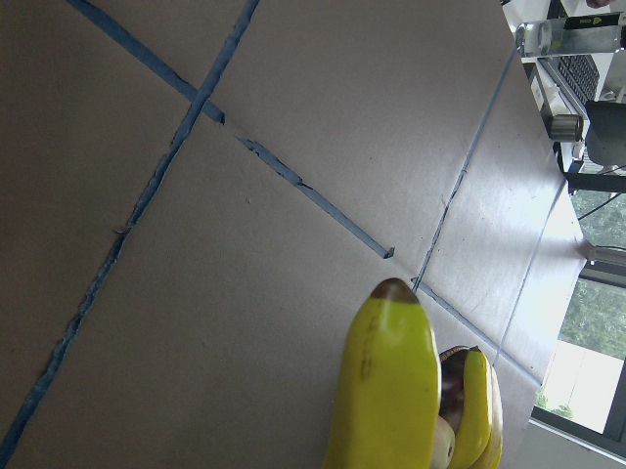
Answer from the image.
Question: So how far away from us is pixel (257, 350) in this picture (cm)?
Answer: 42.2 centimetres

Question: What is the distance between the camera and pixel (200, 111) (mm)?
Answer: 333 millimetres

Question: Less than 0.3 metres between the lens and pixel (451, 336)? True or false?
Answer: false

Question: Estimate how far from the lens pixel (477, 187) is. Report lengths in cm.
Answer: 68.9 centimetres

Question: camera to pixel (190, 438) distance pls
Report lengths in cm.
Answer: 38.5 centimetres

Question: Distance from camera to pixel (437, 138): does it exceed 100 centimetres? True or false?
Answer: false

